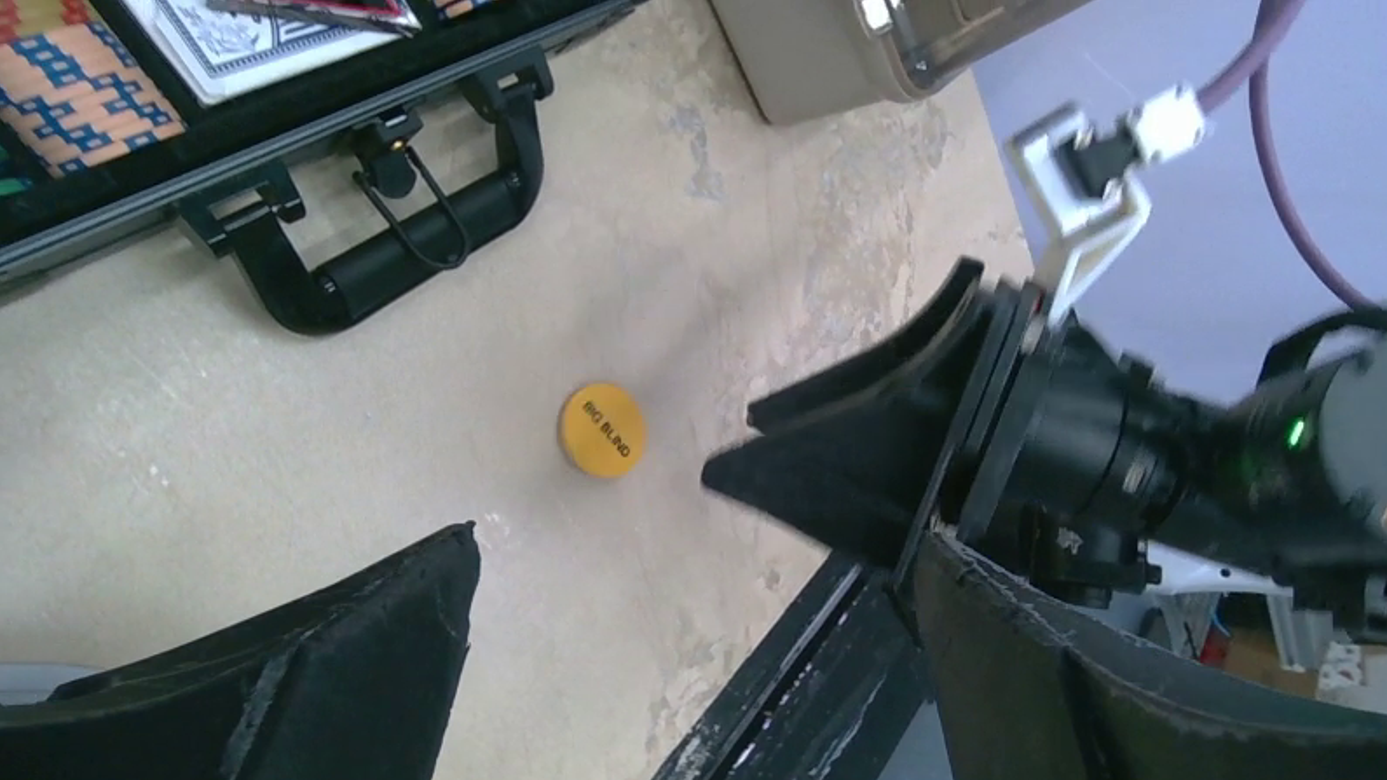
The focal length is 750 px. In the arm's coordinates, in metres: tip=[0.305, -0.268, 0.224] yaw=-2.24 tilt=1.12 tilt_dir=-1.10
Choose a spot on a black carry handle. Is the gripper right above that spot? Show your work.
Black carry handle: pixel (327, 297)
Where the gripper would land: (371, 521)
Gap right in the picture ≈ -0.028 m
Gap up in the picture ≈ 0.084 m
Picture right, in the arm's axes = (cos(yaw), sin(yaw)) = (cos(-2.24), sin(-2.24)) = (-0.620, -0.784)
Picture up, in the arm's axes = (-sin(yaw), cos(yaw)) = (0.784, -0.620)
Move = gap right × picture right + gap up × picture up = -0.028 × (-0.620, -0.784) + 0.084 × (0.784, -0.620) = (0.083, -0.030) m
New position = tip + move = (0.305, -0.268) + (0.083, -0.030) = (0.388, -0.298) m
Distance to move = √(0.083² + (-0.030)²) = 0.088 m
Lined up (within 0.02 m)? 0.088 ≥ 0.02, so no
